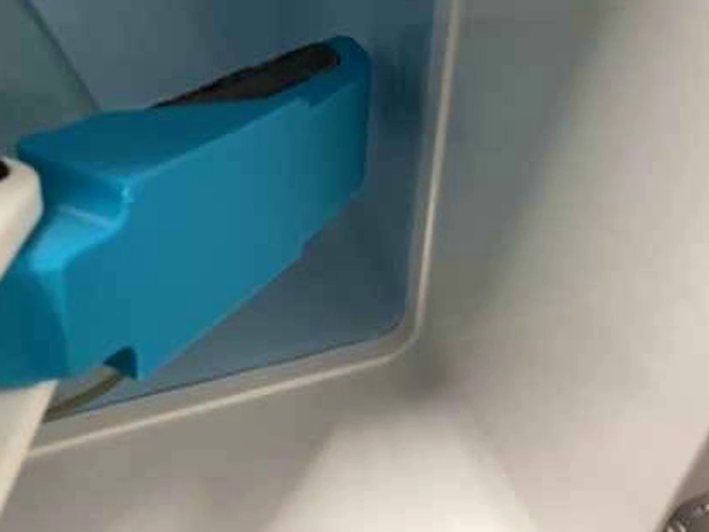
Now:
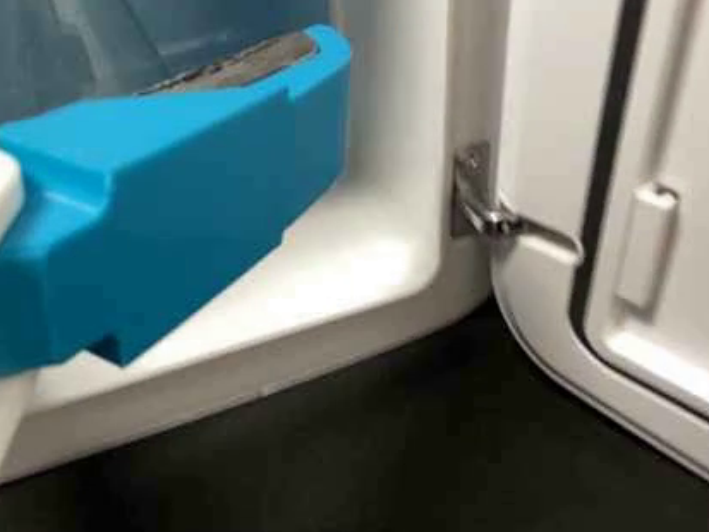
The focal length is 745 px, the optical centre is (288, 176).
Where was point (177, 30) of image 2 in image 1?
[166, 84]
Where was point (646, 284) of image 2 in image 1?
out of view
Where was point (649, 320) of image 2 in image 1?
out of view
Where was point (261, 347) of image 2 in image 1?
out of view
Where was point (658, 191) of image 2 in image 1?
out of view
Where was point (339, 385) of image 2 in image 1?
out of view
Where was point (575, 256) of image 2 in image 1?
out of view
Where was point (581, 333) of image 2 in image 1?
out of view
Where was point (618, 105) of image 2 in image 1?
out of view
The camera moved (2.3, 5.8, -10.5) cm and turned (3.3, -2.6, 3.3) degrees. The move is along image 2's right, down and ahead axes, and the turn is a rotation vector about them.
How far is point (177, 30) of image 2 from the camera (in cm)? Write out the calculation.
In image 1: (166, 84)
Lens distortion: small
With the camera's turn undone = (166, 84) rotated by (-3.3, 2.6, -3.3) degrees = (197, 134)
Shift in y = 134 − 30 = 104 px
Pixels from centre = 134 − 176 = -42 px
Depth = (focal length × move down − pixels from centre × move ahead) ÷ shift = (745 × 5.8 − (-42) × (-10.5)) ÷ 104 = (4321 − 441) ÷ 104 = 3880 ÷ 104 = 37.3 cm
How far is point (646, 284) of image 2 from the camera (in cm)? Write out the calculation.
In image 1: out of view, so can't triangulate
Estimated depth ≈ 19.7 cm
